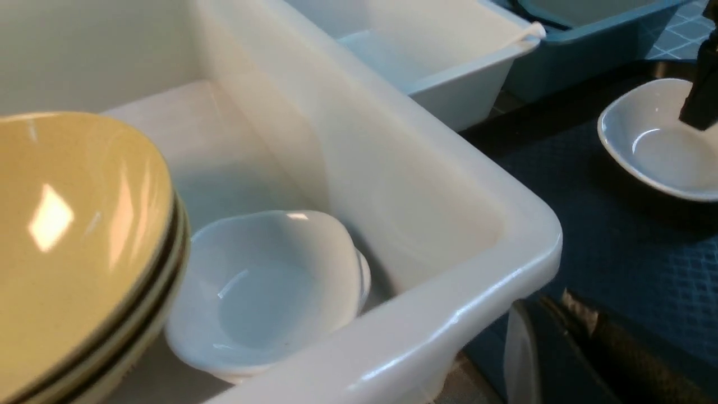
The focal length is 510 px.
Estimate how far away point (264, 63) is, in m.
0.43
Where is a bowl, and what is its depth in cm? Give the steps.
Pixel: (275, 289)
Opposite edges: (167, 337), (348, 234)
Span in pixels = √((348 - 167)² + (337 - 234)²) = 208 px
Real span ≈ 13.3 cm
Depth = focal length × real span / span in pixels = 510 × 13.3 / 208 = 32.6 cm
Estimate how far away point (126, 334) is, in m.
0.25
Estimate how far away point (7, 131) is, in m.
0.34
